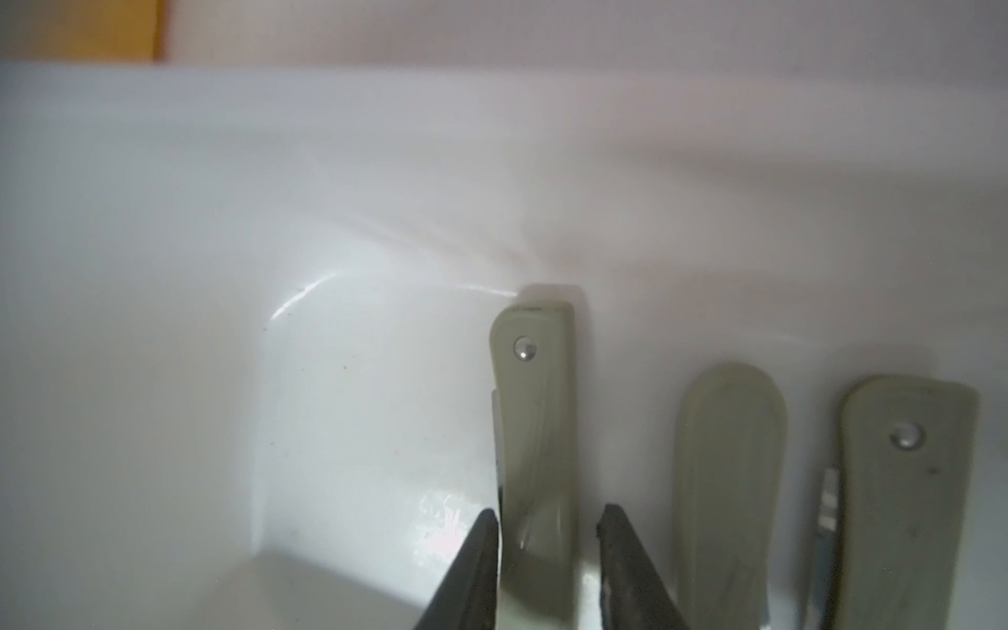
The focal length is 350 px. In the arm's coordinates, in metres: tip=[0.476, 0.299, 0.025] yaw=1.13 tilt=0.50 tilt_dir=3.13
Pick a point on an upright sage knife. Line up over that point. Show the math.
Upright sage knife: pixel (537, 408)
Going straight down, the gripper lands at: (534, 526)
Offset right in the picture ≈ 0.002 m
Offset up in the picture ≈ 0.031 m
Picture right, in the arm's axes = (cos(yaw), sin(yaw)) = (cos(1.13), sin(1.13)) = (0.427, 0.904)
Picture up, in the arm's axes = (-sin(yaw), cos(yaw)) = (-0.904, 0.427)
Move = offset right × picture right + offset up × picture up = 0.002 × (0.427, 0.904) + 0.031 × (-0.904, 0.427) = (-0.027, 0.015) m
New position = tip + move = (0.476, 0.299) + (-0.027, 0.015) = (0.449, 0.314) m
Distance to move = √((-0.027)² + 0.015²) = 0.031 m
Lined up already (within 0.02 m)? 0.031 ≥ 0.02, so no
